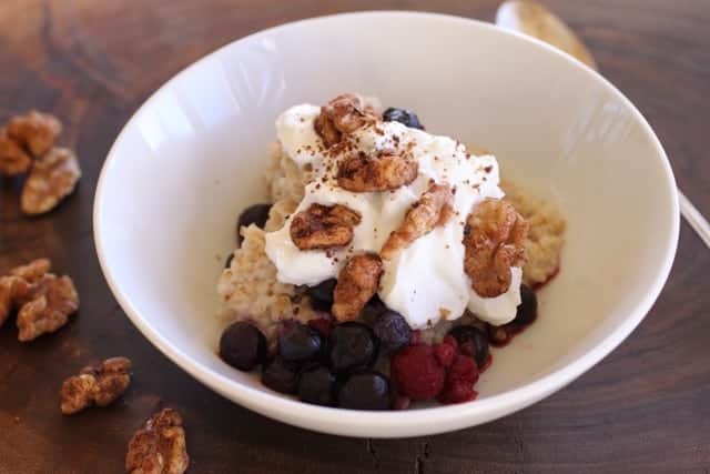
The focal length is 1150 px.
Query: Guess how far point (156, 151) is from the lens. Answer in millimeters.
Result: 353 mm
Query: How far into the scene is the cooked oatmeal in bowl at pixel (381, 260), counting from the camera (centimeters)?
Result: 31.7 cm
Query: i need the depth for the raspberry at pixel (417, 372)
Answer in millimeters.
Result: 304 mm
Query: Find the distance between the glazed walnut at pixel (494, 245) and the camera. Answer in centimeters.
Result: 32.1 cm
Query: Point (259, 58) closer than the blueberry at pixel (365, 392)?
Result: Nope
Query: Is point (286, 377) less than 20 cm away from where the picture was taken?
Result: Nope
